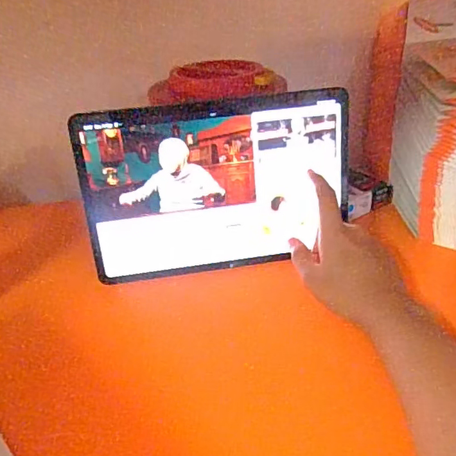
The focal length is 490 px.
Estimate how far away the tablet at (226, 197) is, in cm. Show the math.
Edges: (82, 199), (347, 172)
Real size ≈ 25.1 cm
Size in the image = √((347 - 82)² + (199 - 172)²) = 266 px
Distance from the camera = focal length · real size / size in the image = 490 · 25.1 / 266 = 46.2 cm
